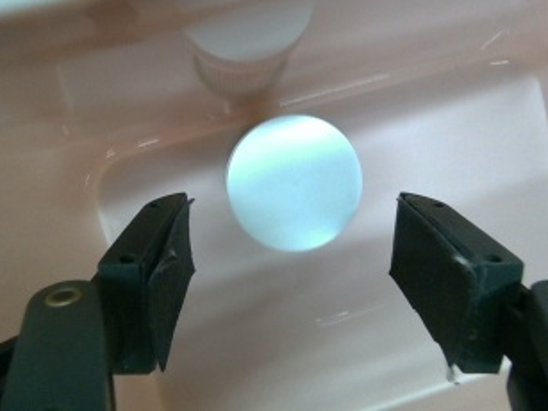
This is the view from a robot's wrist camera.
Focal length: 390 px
width of the white disc seen at x=293, y=181 in scene	39mm
the white disc seen at x=293, y=181 camera range	111mm
